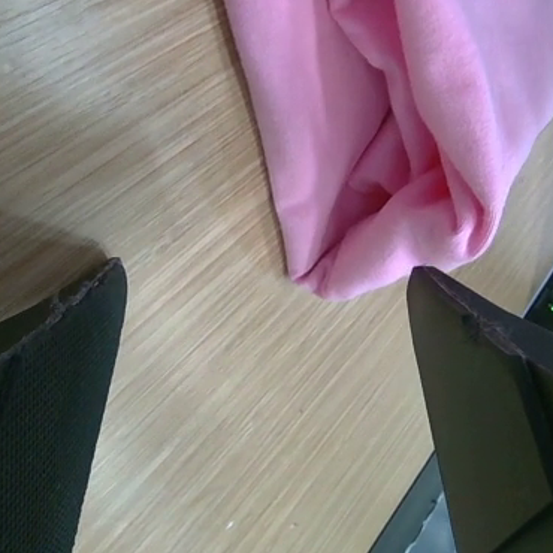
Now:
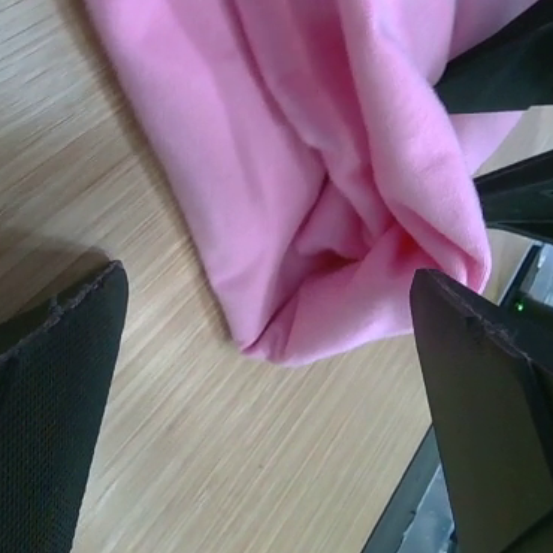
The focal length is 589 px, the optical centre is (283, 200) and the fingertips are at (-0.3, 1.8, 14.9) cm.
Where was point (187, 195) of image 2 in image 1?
[266, 114]
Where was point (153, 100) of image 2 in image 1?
[249, 15]
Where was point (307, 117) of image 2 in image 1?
[371, 37]
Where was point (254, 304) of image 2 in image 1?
[311, 233]
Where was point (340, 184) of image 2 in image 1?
[395, 112]
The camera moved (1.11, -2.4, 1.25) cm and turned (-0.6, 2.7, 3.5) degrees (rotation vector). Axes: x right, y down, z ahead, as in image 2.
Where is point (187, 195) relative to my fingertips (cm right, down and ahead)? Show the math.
Same point in image 1: (266, 114)
Lens distortion: small
Without the rotation = (266, 114) rotated by (0.6, -2.7, -3.5) degrees = (233, 110)
Parallax in y = 110 - 195 = -85 px
Pixels from centre = 110 - 200 = -90 px
Depth = (focal length · move down - pixels from centre · move ahead) / parallax = (589 · (-2.4) - (-90) · 1.25) / (-85) = (-1413.6 - (-112.5)) / (-85) = -1301.1 / (-85) = 15.3 cm
Right of the camera = (x - centre x) · depth / focal length = (187 - 283) · 15.3 / 589 = -2.5 cm
Down from the camera = (y - centre y) · depth / focal length = (195 - 200) · 15.3 / 589 = -0.1 cm
From the fingertips = (right, down, depth) - fingertips = (-2.5, -0.1, 15.3) - (-0.3, 1.8, 14.9) = (-2.2, -1.9, 0.4) cm
If I closed now, would that point be between the fingertips? no
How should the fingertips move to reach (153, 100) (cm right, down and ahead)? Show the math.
Same point in image 1: (249, 15)
Lens distortion: small
Without the rotation = (249, 15) rotated by (0.6, -2.7, -3.5) degrees = (209, 11)
Parallax in y = 11 - 100 = -89 px
Pixels from centre = 11 - 200 = -189 px
Depth = (focal length · move down - pixels from centre · move ahead) / parallax = (589 · (-2.4) - (-189) · 1.25) / (-89) = (-1413.6 - (-236.25)) / (-89) = -1177.35 / (-89) = 13.2 cm
Right of the camera = (x - centre x) · depth / focal length = (153 - 283) · 13.2 / 589 = -2.9 cm
Down from the camera = (y - centre y) · depth / focal length = (100 - 200) · 13.2 / 589 = -2.2 cm
From the fingertips = (right, down, depth) - fingertips = (-2.9, -2.2, 13.2) - (-0.3, 1.8, 14.9) = (-2.6, -4.0, -1.7) cm
If I closed now, would that point be between the fingertips? no
